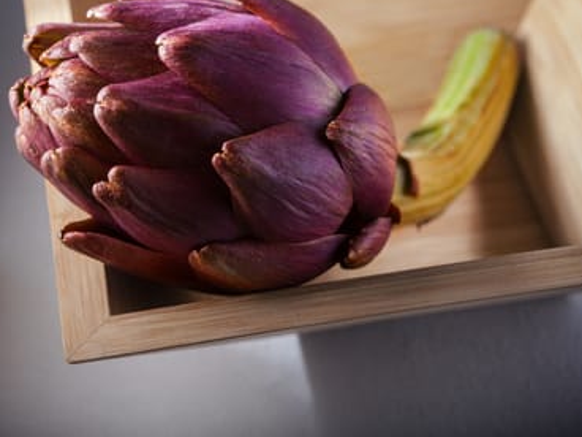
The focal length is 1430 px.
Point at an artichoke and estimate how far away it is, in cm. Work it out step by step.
Position in the image: (209, 136)
Endpoints: (19, 79), (396, 209)
Apparent span = sqrt((396 - 19)^2 + (209 - 79)^2) = 399 px
Actual span: about 9.5 cm
Depth = focal length * actual span / apparent span = 1430 * 9.5 / 399 = 34.0 cm
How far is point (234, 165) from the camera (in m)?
0.329
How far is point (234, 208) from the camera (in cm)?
33.8
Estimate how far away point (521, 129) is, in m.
0.456
